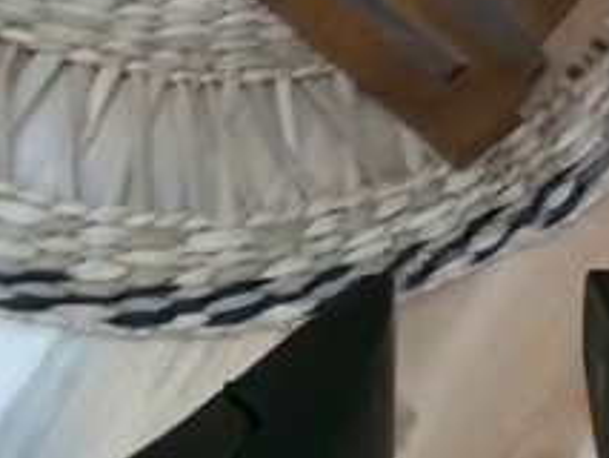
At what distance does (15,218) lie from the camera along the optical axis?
0.233m

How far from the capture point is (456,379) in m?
0.245

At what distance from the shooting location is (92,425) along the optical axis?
0.231 metres

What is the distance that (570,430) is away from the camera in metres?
0.247

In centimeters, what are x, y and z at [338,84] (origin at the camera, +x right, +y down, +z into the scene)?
(1.0, -4.0, 25.3)

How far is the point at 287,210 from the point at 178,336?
0.042 meters

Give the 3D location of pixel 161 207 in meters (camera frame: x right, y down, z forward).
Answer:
(-0.035, -0.006, 0.240)

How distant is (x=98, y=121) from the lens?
243 mm

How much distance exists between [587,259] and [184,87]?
121 millimetres

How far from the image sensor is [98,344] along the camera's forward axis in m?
0.234

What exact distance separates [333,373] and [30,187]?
17.2 centimetres

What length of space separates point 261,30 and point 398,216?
0.206 feet

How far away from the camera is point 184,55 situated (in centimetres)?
24.8

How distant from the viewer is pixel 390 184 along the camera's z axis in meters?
0.249

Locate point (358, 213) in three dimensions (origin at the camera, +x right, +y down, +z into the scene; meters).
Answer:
(0.015, -0.004, 0.247)

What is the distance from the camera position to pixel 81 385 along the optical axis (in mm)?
232
